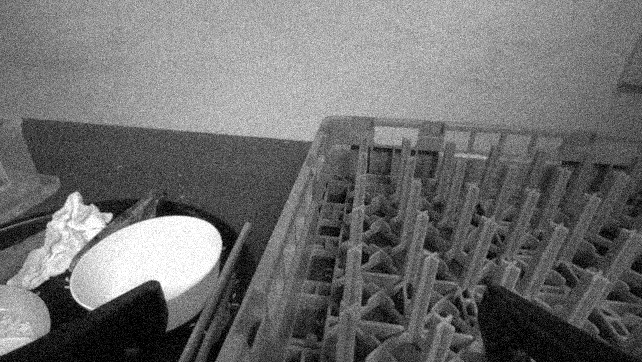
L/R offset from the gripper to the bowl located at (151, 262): Left by 16.6 centimeters
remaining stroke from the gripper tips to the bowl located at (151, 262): 18.3 centimeters
